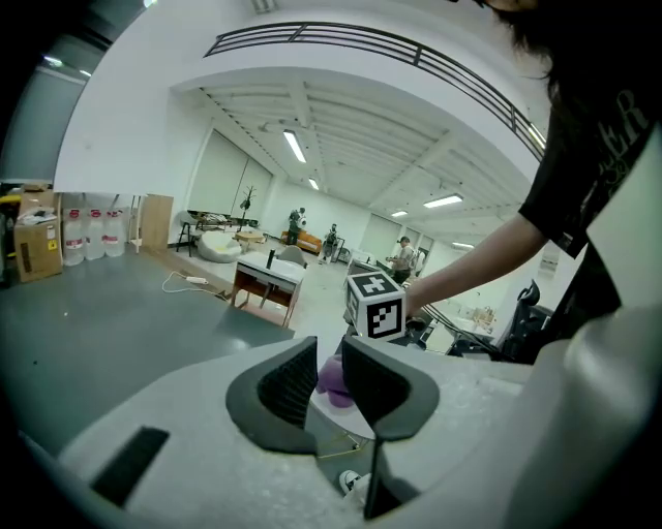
closer one (the purple cloth at (333,378), the spot at (414,159)):
The purple cloth at (333,378).
the spot at (286,319) depth from viewpoint:
137 cm.
the spot at (323,219) z distance from camera:
501 cm.
front-most of the spot at (363,161), the spot at (375,141):
The spot at (375,141).
the spot at (237,245) depth:
327 cm.
distance from camera to the spot at (298,220):
495 cm.
d(the purple cloth at (333,378), the spot at (363,161)):
376 cm.
